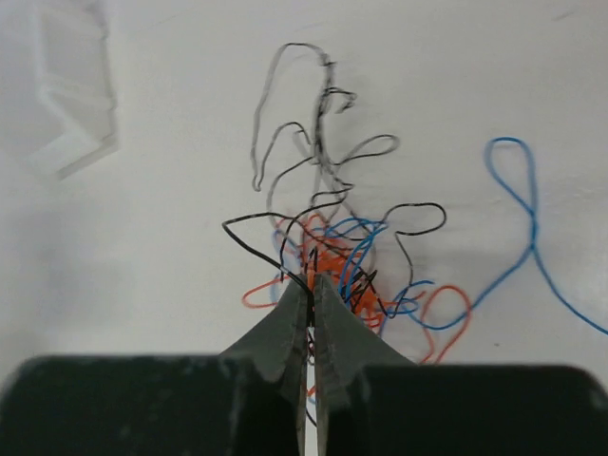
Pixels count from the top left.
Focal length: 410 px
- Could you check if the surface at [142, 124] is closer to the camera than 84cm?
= yes
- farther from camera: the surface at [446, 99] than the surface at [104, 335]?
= no
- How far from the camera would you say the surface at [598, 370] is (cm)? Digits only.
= 23.2
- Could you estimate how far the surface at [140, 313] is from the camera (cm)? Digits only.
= 42.9
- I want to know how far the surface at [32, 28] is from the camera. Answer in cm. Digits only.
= 42.4
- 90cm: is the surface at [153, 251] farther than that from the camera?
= no
